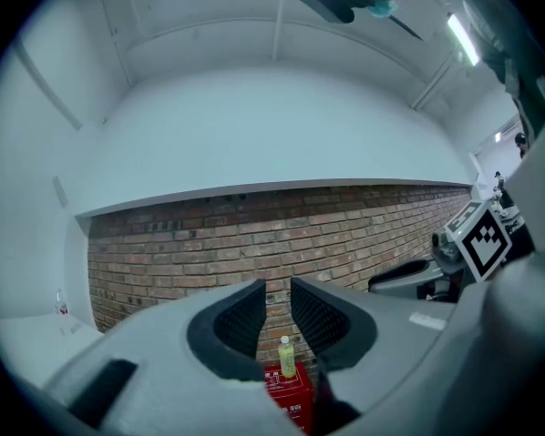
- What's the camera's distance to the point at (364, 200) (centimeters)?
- 77.9 cm.
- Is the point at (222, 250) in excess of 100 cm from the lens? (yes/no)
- No.
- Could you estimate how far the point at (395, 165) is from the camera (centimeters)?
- 72.0 cm.
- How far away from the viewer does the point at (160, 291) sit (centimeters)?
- 54.3 cm.
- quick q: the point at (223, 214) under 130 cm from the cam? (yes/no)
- Yes.
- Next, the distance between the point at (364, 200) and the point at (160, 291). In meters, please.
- 1.275 m.
